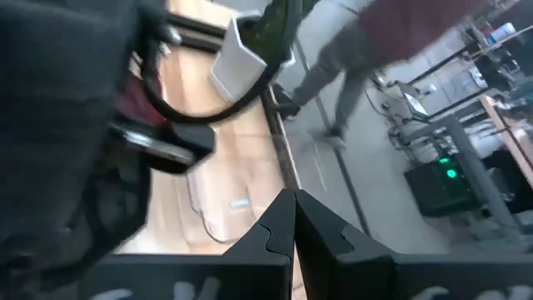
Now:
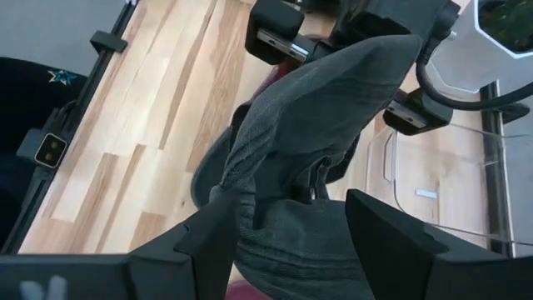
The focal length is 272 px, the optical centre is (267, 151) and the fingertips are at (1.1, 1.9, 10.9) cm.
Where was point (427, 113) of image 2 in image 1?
[188, 143]
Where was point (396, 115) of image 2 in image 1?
[154, 155]
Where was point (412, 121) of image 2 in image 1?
[175, 157]
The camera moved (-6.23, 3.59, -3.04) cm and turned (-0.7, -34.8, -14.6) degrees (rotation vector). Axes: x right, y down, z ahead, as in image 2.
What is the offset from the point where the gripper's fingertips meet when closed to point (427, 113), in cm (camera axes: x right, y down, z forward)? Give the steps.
Match in image 1: (188, 143)
Lens distortion: small
Without the rotation = (188, 143) rotated by (0.7, 34.8, 14.6) degrees = (362, 141)
Parallax in x = 362 − 427 = -65 px
Pixels from centre = 362 − 267 = 95 px
Depth = (focal length × move right − pixels from centre × move ahead) / parallax = (272 × (-6.23) − 95 × (-3.04)) / (-65) = (-1694.56 − (-288.8)) / (-65) = -1405.76 / (-65) = 21.6 cm
Right of the camera ≈ 12.9 cm
Down from the camera ≈ -3.0 cm
From the fingertips = (right, down, depth) − fingertips = (12.9, -3.0, 21.6) − (1.1, 1.9, 10.9) = (11.8, -4.9, 10.7) cm
Between the fingers? no
